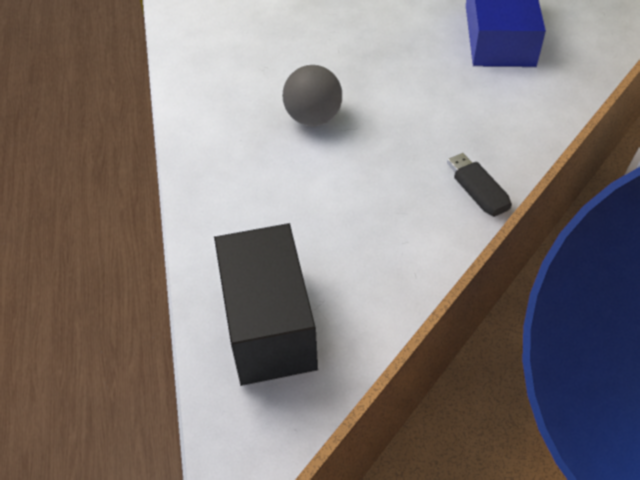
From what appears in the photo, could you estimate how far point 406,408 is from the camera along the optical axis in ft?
1.14

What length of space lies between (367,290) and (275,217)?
0.250 ft

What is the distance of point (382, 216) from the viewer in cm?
44.7

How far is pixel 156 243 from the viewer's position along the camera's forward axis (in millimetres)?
1476

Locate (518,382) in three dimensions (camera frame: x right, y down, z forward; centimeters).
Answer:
(10.0, 7.2, 37.4)

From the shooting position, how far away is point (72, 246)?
147.7 cm

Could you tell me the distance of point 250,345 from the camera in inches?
13.79

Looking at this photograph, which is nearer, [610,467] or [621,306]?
[610,467]

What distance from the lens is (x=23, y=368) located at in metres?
1.31

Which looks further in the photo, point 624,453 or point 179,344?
point 179,344

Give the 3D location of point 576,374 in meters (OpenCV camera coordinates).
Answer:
(0.110, 0.058, 0.318)

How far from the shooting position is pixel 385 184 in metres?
0.46

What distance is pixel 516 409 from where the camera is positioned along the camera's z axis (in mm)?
365

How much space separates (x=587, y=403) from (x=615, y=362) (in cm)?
2.5

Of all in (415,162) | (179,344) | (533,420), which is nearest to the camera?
(533,420)

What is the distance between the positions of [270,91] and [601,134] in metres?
0.23

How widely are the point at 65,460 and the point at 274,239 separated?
0.97 m
